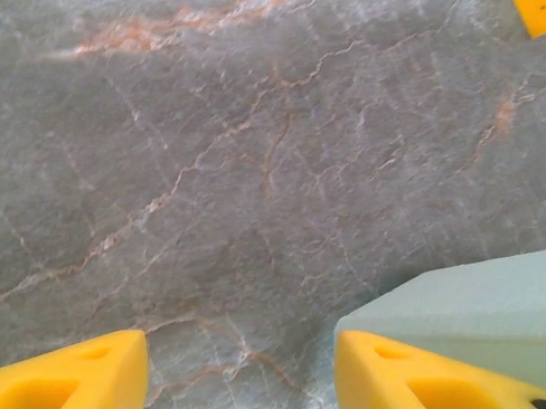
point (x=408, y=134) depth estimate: 17.5 cm.
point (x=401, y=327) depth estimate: 11.5 cm.
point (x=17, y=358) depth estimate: 10.6 cm.
